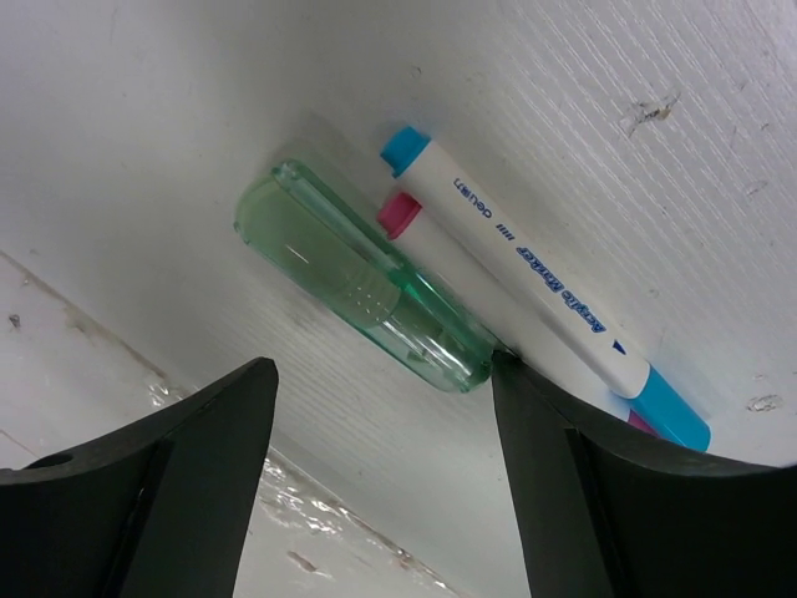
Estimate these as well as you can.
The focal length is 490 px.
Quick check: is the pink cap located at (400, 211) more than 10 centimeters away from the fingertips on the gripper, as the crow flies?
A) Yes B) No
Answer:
B) No
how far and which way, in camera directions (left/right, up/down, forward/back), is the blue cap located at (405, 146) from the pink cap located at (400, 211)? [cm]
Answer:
Right 0.1 centimeters, up 1.4 centimeters, back 0.9 centimeters
